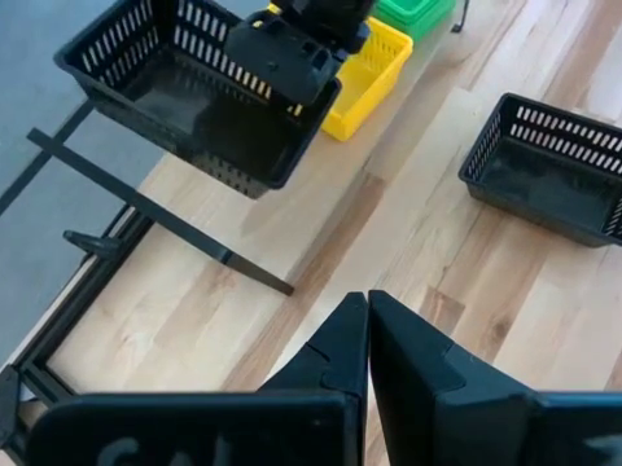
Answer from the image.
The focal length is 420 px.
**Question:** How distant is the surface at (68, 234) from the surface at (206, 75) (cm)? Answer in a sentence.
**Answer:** The real-world distance between the surface at (206, 75) and the surface at (68, 234) is approximately 28.5 centimeters.

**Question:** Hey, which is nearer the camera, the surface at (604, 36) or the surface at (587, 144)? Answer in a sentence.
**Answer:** Checking the surface at (604, 36) against the surface at (587, 144), the one with less depth is the surface at (587, 144).

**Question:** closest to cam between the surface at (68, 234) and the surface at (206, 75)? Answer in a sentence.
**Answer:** The surface at (68, 234) and the surface at (206, 75) differ in depth, and the closer of them is the surface at (206, 75).

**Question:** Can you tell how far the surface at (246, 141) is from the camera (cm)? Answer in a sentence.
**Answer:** From the look of it, the surface at (246, 141) is 32.2 centimeters from the camera.

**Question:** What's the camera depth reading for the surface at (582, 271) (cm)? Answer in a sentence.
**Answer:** From the viewpoint of this photo, the surface at (582, 271) is 39.2 centimeters away.

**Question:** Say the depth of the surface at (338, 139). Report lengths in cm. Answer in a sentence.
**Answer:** From where the picture was taken, the surface at (338, 139) is about 44.3 centimeters away.

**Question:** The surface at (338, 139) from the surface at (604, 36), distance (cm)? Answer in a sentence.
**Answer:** The estimated distance from the surface at (604, 36) to the surface at (338, 139) is 34.8 centimeters.

